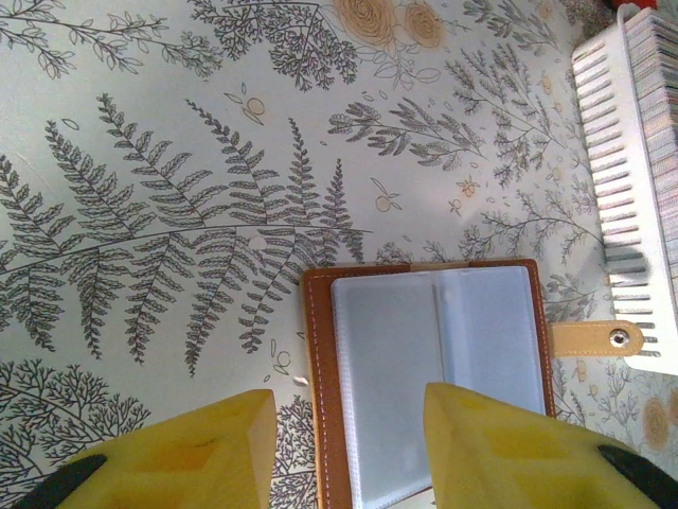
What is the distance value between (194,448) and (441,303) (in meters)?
0.151

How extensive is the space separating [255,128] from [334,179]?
0.041m

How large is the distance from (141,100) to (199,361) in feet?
0.318

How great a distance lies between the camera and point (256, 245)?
16.5 cm

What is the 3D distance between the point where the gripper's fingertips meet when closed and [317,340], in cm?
7.3

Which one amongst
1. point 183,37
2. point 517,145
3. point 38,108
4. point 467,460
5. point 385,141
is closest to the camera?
point 467,460

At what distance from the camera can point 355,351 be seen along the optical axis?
0.555ft

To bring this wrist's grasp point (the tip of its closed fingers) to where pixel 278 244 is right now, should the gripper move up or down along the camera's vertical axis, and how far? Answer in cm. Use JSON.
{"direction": "up", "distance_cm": 3.9}

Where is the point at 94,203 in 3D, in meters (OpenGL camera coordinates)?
(-0.083, 0.017, -0.137)

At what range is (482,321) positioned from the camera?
0.216 metres

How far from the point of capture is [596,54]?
30.0 centimetres

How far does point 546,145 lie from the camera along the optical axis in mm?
287

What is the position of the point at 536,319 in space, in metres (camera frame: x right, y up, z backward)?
(0.115, -0.038, -0.244)

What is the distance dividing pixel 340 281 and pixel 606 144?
0.250 metres

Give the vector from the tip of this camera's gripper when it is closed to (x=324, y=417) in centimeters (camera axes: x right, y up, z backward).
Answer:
(-0.9, -2.9, -6.9)

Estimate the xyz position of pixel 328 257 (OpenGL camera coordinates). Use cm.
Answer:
(-0.6, -0.1, -18.2)

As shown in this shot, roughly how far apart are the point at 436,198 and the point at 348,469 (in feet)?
0.455

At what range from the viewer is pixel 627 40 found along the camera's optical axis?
28.3cm

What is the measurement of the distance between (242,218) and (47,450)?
96mm

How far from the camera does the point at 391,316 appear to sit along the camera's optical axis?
0.599ft

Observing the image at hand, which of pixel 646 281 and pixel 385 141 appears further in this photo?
pixel 646 281

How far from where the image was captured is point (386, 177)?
0.206 metres

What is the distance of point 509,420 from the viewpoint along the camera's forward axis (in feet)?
0.236

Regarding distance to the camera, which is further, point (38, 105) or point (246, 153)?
point (246, 153)

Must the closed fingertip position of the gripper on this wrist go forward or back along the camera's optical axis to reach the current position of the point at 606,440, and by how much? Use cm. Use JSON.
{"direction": "back", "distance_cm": 2.9}

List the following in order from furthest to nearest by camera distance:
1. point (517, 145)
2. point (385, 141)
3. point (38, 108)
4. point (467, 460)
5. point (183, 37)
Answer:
point (517, 145) → point (385, 141) → point (183, 37) → point (38, 108) → point (467, 460)

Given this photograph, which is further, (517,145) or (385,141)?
(517,145)
